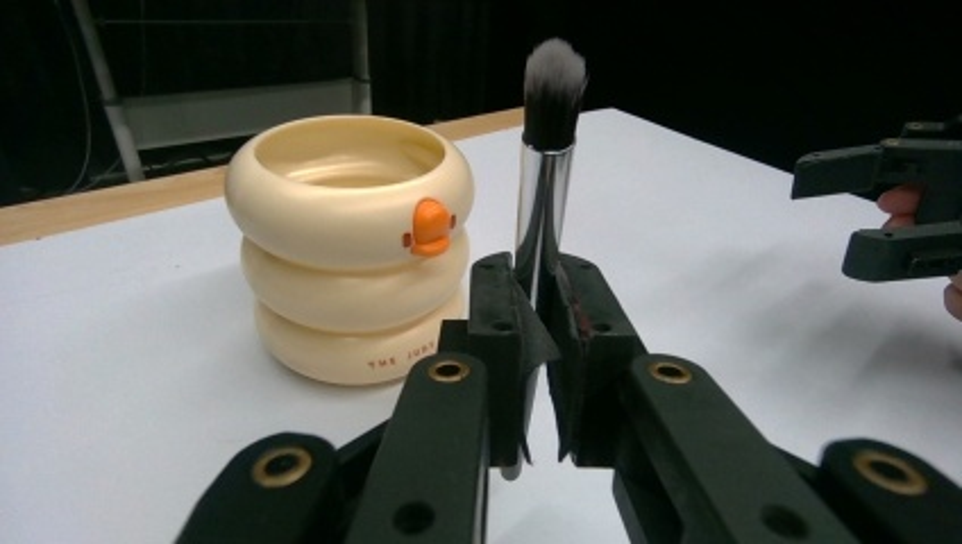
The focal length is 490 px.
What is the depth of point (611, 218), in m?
0.39
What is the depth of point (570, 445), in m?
0.09
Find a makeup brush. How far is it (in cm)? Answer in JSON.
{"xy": [557, 73], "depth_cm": 7.8}
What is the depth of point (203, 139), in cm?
148.7
